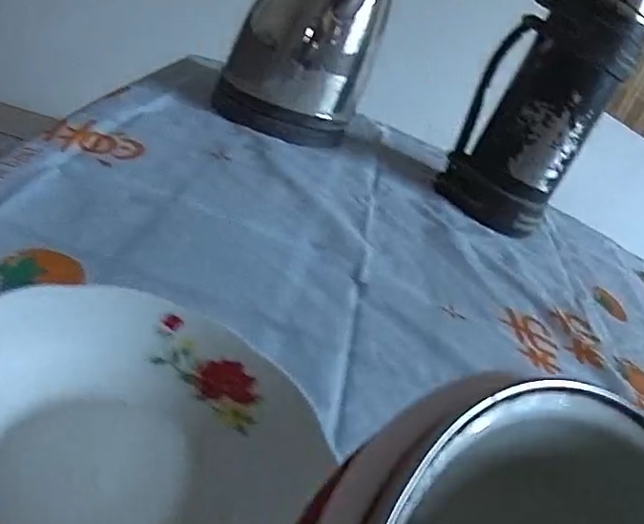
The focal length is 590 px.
Please give distance of the spot at pixel (x=420, y=38) from the steel kettle at (x=314, y=35).
A: 68.7 centimeters B: 132.8 centimeters
=> B: 132.8 centimeters
How far is the steel kettle at (x=314, y=35) from where the picture was taken?
A: 58.4 centimeters B: 90.9 centimeters C: 141.4 centimeters
=> A: 58.4 centimeters
How far is the dark thermos at (x=548, y=102) from me, looking through this camera?
A: 36.8 centimeters B: 57.7 centimeters
=> B: 57.7 centimeters
Can you see whether the spot at pixel (x=628, y=472) or the spot at pixel (x=299, y=455) is farther from the camera?
A: the spot at pixel (x=628, y=472) B: the spot at pixel (x=299, y=455)
=> B: the spot at pixel (x=299, y=455)
does the spot at pixel (x=276, y=496) exceed 30 centimeters in distance from the camera
A: Yes B: No
=> B: No
Report the depth value at the spot at pixel (x=526, y=433).
A: 10.8 centimeters B: 16.1 centimeters C: 24.1 centimeters D: 7.2 centimeters
=> A: 10.8 centimeters
What distance separates the spot at pixel (x=420, y=38) from the camera?
A: 177.7 centimeters B: 473.1 centimeters C: 771.9 centimeters D: 289.9 centimeters
=> A: 177.7 centimeters
